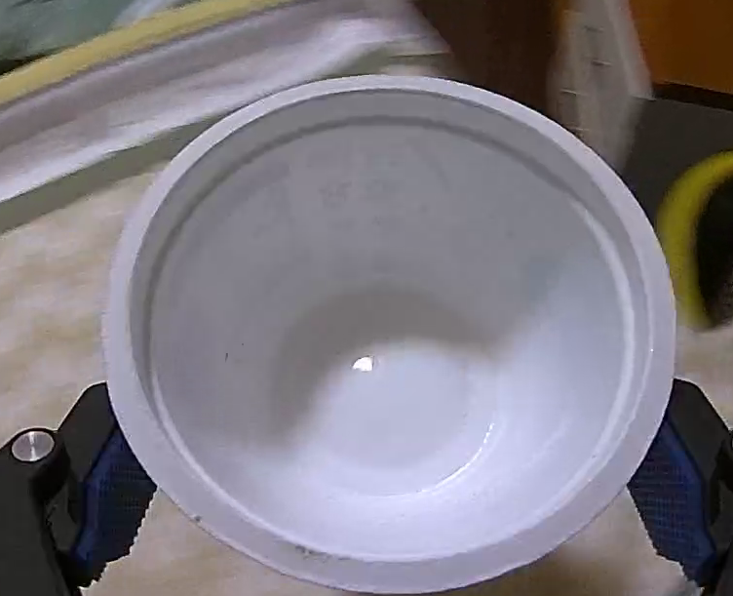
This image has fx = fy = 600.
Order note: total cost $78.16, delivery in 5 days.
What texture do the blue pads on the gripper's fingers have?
The blue pads have a ridged, bumpy texture.
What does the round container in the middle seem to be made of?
It seems to be made of smooth plastic.
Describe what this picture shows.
A gripper with two black and blue fingers holds an empty, round white container above a pale, mottled surface, with blurry objects in the background.
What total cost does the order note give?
The order note gives a total cost of $78.16.
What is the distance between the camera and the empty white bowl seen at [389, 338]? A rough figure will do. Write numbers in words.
twelve centimetres
